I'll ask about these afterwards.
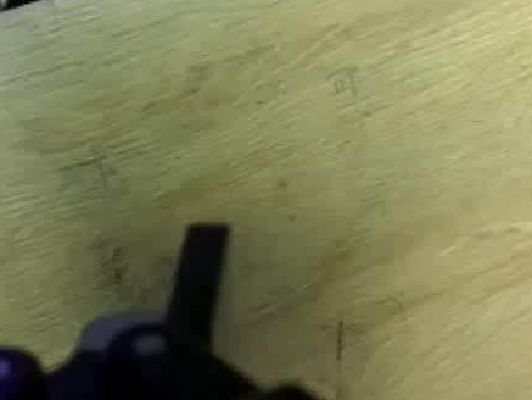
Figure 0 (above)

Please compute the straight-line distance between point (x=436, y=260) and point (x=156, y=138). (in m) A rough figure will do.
0.16 m
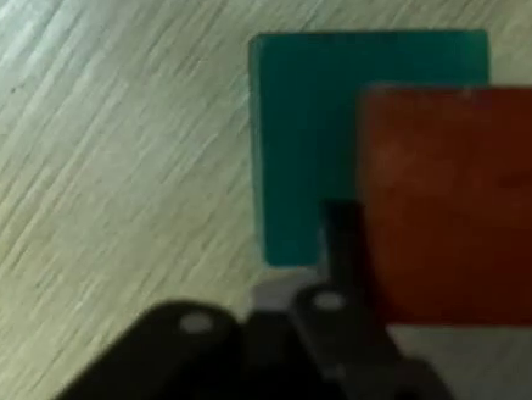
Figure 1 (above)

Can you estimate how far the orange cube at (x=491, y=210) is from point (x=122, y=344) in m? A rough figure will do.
0.07 m
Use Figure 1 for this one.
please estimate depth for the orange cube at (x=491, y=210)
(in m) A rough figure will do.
0.15 m
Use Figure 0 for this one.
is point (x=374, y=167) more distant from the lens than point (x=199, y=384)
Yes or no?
Yes
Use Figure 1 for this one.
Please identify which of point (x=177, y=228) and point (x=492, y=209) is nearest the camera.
Point (x=492, y=209)
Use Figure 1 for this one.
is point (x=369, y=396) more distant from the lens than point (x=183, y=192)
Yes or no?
No
